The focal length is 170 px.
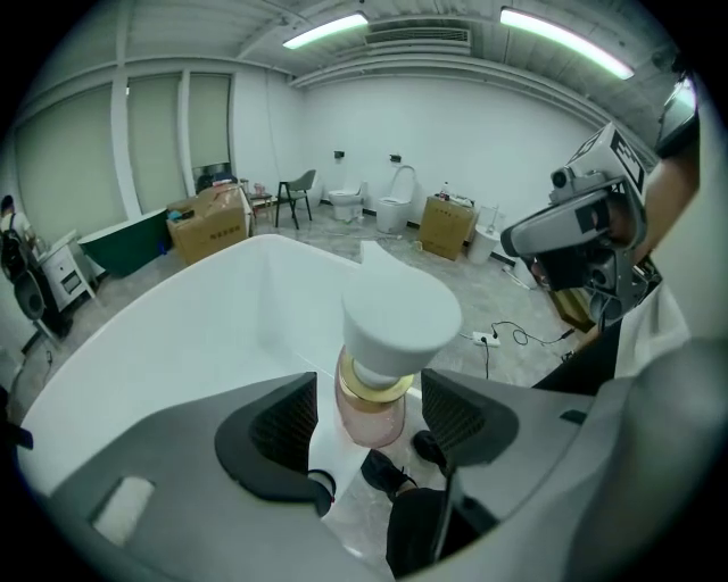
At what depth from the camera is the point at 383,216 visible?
228.8 cm

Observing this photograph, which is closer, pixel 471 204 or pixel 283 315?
pixel 283 315

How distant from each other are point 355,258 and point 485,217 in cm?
193.9

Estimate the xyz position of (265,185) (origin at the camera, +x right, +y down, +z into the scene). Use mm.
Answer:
(-1942, -2012, 2748)

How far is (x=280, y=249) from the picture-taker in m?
0.657

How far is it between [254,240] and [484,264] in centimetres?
253.1

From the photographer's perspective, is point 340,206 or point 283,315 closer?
point 283,315

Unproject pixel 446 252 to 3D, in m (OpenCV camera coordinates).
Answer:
(0.984, -0.452, 1.972)

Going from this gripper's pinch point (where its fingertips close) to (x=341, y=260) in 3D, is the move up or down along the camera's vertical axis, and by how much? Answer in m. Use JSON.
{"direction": "up", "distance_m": 0.150}

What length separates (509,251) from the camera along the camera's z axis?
116mm

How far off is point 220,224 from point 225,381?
1581mm

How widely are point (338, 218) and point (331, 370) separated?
249.7 centimetres

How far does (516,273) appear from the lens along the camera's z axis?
194.5cm

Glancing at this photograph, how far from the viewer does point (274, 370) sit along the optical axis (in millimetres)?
650

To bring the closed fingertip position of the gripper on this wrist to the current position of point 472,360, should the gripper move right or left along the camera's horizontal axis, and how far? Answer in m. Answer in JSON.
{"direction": "right", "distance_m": 0.657}

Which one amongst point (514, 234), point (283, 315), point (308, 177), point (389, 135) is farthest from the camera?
point (389, 135)

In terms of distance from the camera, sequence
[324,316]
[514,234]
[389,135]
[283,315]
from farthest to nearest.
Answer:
[389,135]
[283,315]
[324,316]
[514,234]

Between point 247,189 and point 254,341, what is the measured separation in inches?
87.40

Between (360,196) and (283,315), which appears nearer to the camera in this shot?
(283,315)

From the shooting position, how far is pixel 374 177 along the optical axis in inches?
104.70

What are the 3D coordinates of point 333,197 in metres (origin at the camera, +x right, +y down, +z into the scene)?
(-0.495, -1.421, 2.426)

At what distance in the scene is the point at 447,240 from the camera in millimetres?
1892

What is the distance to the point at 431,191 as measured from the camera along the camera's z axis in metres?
2.359

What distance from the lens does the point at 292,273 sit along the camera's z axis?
654 mm

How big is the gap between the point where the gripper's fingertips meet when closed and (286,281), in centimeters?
66.5

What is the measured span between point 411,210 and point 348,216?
1.034 metres

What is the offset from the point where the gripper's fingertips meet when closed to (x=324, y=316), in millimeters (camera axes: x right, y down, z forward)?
(-163, 48, 521)
